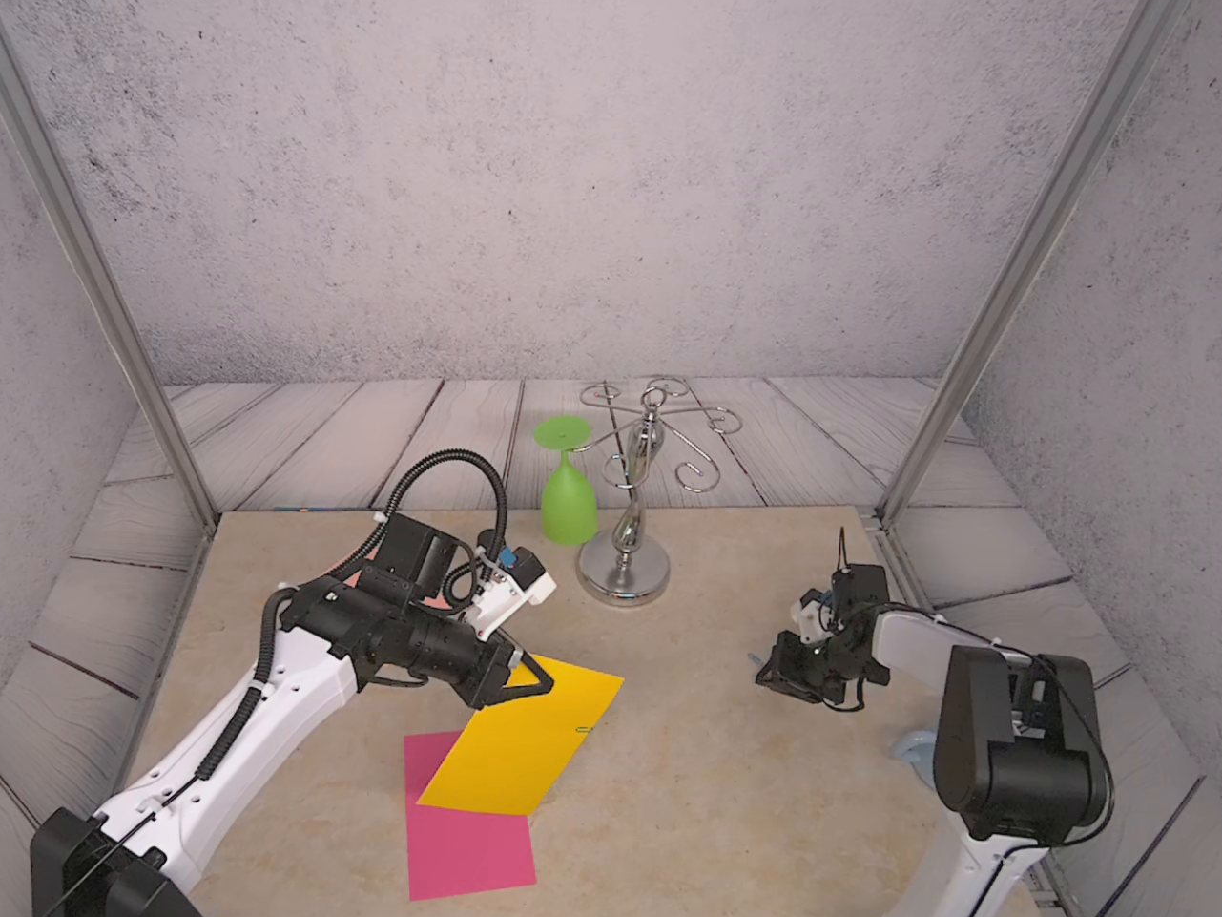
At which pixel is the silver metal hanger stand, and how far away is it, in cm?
(664, 407), 92.5 cm
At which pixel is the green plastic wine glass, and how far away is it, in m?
(569, 517), 1.016 m
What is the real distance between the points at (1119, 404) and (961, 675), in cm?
49.9
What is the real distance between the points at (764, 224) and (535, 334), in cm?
32.5
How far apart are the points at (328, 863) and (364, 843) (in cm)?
4.7
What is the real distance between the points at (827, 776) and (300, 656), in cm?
72.5
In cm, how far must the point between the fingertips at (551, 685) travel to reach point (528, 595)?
10.7
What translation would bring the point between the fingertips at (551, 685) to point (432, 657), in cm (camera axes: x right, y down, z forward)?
-10.9, -3.9, -8.6
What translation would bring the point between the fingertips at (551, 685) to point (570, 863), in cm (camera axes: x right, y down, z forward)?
3.1, 23.6, 14.4
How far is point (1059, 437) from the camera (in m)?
0.890
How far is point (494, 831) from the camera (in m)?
0.888
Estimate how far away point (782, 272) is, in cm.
95.5
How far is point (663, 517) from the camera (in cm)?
124.5
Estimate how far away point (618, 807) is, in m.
0.904
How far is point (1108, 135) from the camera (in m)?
0.803
